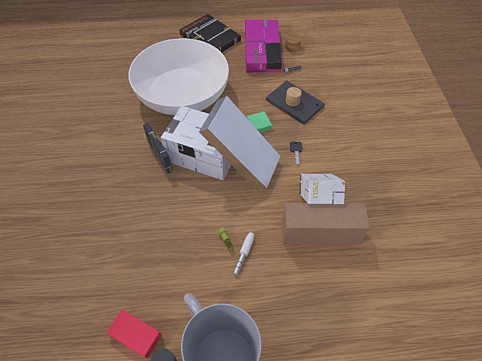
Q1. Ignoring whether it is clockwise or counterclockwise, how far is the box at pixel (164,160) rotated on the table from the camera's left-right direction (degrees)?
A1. 59

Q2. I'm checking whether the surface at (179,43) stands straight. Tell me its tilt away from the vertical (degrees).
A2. 8

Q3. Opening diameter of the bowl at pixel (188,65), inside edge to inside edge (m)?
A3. 0.160

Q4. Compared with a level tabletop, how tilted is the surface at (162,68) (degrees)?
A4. 43

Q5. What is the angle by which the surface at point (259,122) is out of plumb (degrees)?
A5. 90

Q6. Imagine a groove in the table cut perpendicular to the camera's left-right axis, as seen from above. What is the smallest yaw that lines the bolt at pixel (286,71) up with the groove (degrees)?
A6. 69

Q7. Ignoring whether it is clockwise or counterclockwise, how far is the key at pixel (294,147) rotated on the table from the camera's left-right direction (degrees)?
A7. 90

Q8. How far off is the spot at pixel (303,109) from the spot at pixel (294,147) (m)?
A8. 0.079

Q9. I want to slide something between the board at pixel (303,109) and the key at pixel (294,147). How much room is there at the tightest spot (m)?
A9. 0.040

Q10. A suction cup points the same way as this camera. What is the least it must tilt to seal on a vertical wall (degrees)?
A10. 57

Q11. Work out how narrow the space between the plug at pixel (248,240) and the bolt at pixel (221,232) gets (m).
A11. 0.009

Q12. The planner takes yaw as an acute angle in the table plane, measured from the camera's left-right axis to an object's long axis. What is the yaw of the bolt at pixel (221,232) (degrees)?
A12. 62

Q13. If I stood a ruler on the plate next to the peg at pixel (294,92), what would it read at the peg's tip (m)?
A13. 0.021

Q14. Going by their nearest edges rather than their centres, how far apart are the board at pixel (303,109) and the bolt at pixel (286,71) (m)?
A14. 0.024

